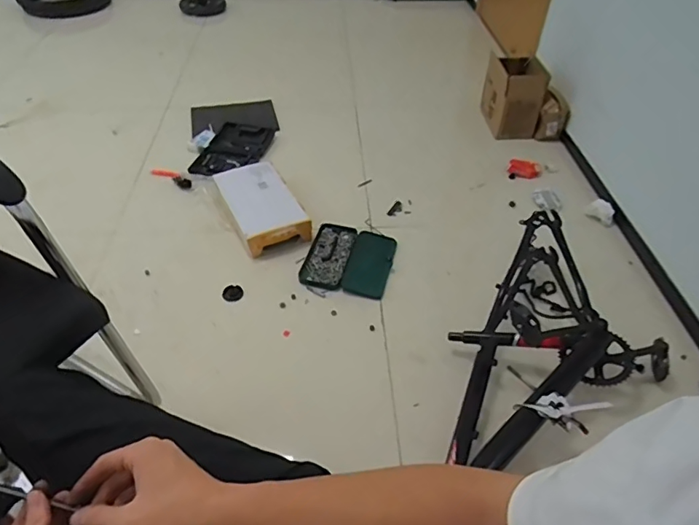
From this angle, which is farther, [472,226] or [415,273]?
[472,226]

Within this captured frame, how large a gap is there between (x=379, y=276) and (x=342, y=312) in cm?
16.3

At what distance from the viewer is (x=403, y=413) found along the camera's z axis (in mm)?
1157

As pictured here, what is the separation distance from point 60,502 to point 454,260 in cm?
122.4

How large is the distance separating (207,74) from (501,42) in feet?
4.554

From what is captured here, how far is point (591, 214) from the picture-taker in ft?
5.321

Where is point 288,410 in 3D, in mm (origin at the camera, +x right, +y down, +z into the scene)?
(-145, 352, 1189)

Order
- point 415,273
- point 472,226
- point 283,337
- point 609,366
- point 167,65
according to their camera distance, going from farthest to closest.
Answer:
point 167,65, point 472,226, point 415,273, point 283,337, point 609,366

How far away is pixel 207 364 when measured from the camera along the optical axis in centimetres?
123.0

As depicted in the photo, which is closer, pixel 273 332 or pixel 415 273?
pixel 273 332

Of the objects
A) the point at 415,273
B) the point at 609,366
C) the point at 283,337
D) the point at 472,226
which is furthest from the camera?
the point at 472,226

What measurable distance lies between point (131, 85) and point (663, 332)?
2222 mm

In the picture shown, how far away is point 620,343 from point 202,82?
1919 mm

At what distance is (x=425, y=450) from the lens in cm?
108.7

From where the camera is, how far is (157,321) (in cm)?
129.2

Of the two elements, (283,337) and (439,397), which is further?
(283,337)

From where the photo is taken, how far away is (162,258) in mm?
1442

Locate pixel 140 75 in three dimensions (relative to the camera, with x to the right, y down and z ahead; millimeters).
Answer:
(-948, -848, 2272)

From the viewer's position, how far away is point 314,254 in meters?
1.467

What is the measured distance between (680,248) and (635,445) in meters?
1.317

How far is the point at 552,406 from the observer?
38.68 inches

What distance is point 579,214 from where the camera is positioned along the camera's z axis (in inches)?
63.77

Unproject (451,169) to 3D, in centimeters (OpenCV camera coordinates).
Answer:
(37.2, -33.8, 182.1)
